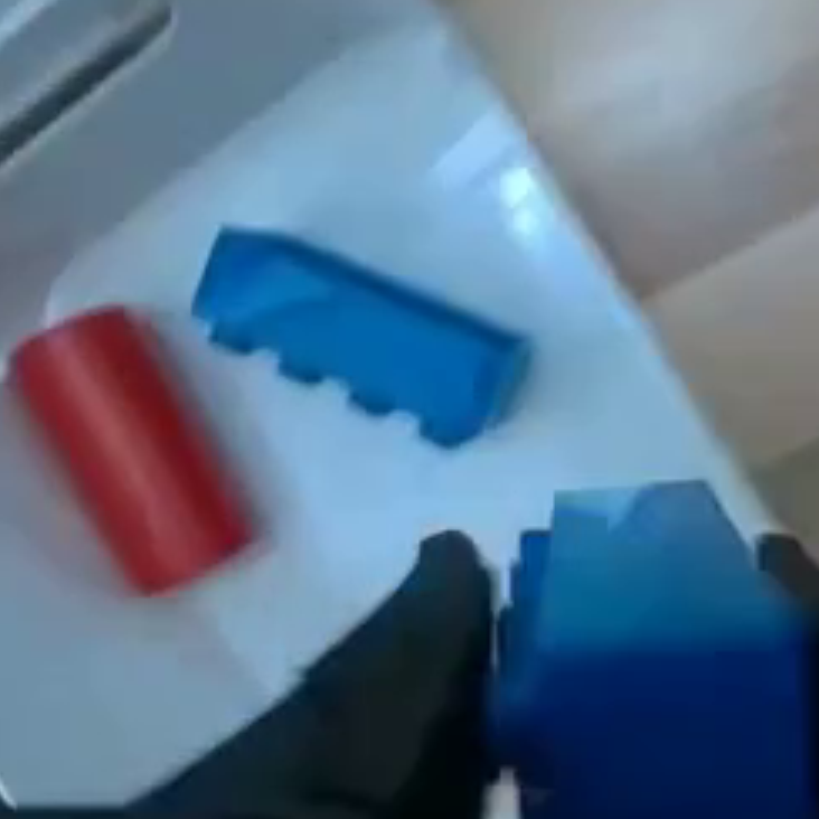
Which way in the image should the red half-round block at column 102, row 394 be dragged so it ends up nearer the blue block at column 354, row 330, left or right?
right
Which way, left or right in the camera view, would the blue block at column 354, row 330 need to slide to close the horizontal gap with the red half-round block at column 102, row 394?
left
